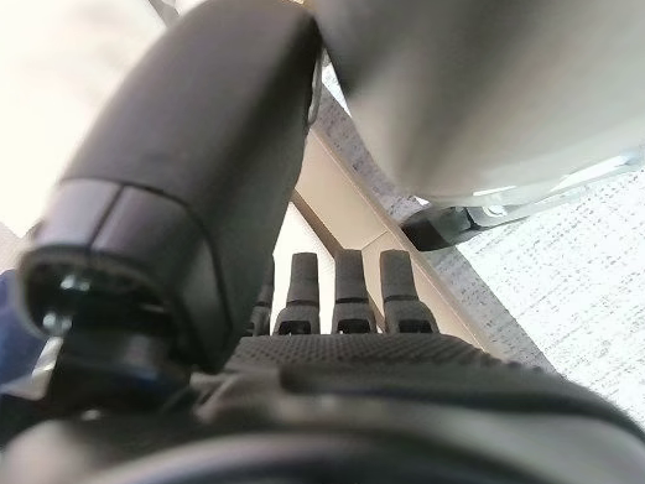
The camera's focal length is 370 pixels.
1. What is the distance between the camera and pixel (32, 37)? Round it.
~13 inches.
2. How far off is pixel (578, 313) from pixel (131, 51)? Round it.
~26 inches.
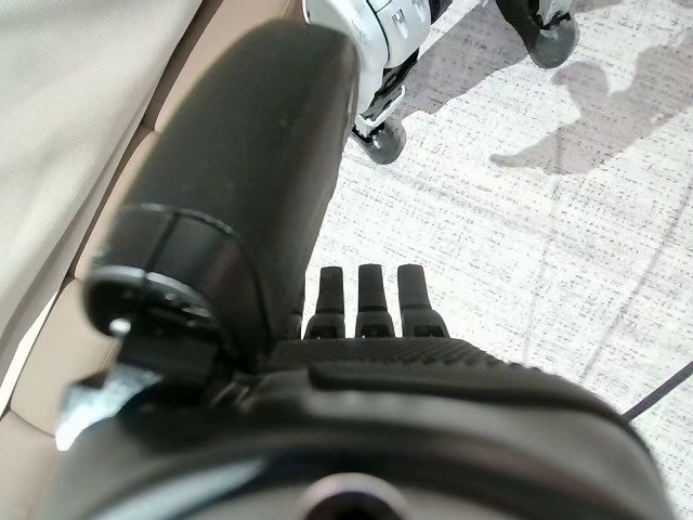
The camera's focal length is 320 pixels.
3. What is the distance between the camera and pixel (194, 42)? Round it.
~15 inches.
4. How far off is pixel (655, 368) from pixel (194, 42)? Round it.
~31 inches.
